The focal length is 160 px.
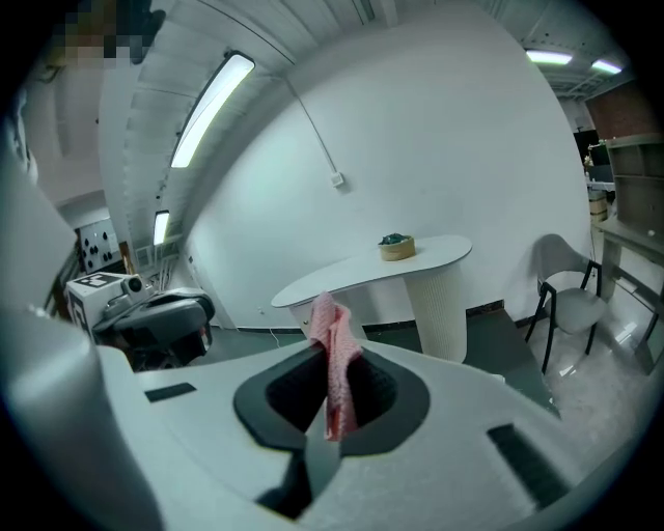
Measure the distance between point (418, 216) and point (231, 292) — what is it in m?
2.70

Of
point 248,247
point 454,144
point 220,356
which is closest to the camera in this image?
point 454,144

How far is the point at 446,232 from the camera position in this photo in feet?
2.94

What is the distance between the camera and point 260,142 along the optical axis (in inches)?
47.42

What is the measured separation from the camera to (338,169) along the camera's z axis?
41.10 inches

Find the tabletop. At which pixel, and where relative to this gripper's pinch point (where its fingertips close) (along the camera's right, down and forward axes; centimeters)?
(363, 272), offset (16.3, 1.0, 68.2)

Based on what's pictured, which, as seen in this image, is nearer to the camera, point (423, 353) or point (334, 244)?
point (423, 353)

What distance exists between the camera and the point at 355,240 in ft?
3.84

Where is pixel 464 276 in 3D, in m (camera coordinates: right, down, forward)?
(0.938, 0.118, 0.921)

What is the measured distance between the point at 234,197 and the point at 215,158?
0.72 m

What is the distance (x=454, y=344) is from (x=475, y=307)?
54.4 centimetres

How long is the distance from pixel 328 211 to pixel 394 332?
46.78 inches

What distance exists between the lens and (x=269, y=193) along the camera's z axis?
1343 millimetres

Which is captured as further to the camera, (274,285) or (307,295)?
(274,285)

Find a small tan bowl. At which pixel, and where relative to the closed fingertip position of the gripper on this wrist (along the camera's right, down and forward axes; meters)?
[395,246], offset (0.301, -0.117, 0.594)

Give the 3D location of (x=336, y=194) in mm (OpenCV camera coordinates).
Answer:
(25, -490, 1111)

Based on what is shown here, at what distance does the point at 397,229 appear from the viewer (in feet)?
3.36

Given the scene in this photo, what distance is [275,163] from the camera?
121.6 cm

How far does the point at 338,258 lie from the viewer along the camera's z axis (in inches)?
50.31

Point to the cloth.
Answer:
[334,347]
